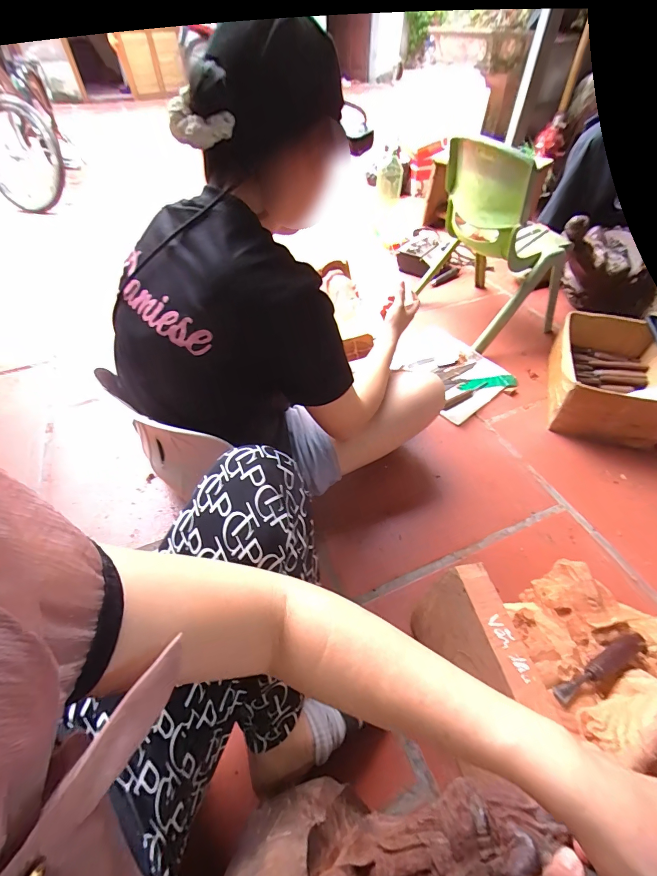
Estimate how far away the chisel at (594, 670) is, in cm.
46.4
